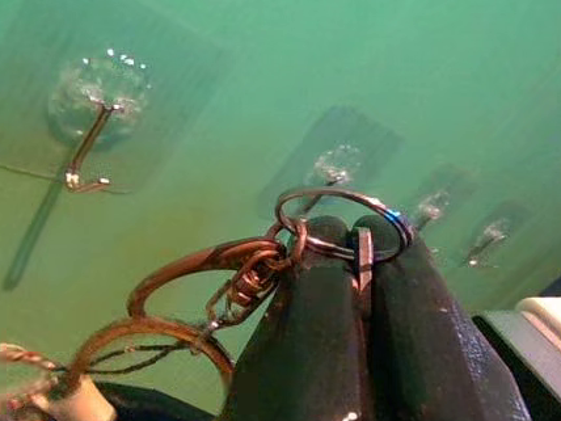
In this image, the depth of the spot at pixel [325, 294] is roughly 2.8 in.
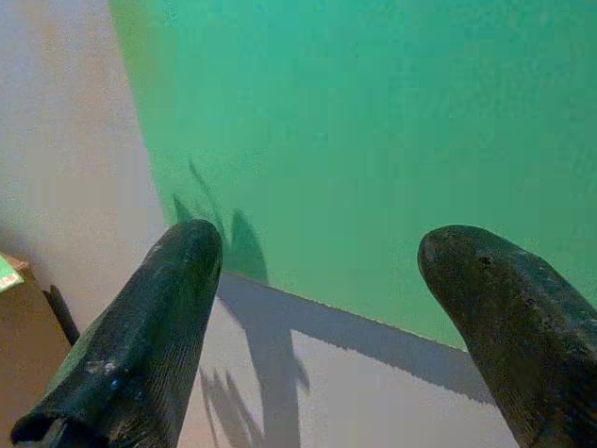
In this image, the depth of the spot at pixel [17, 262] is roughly 25.2 in.
